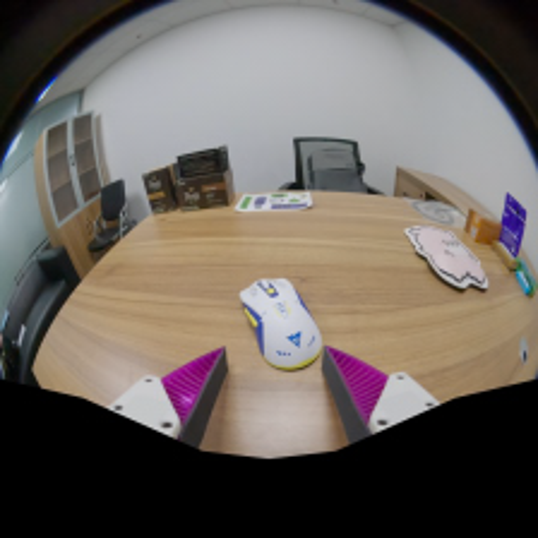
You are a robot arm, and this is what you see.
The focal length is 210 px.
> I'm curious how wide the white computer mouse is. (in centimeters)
Roughly 5.6 cm.
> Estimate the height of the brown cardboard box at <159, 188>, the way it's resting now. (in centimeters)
Roughly 13.6 cm.
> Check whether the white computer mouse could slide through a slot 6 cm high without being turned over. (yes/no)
Yes.
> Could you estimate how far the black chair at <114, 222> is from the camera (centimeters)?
Roughly 172.2 cm.
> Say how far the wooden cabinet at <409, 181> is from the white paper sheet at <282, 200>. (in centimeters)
Roughly 97.6 cm.
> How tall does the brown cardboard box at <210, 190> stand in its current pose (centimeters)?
Roughly 8.8 cm.
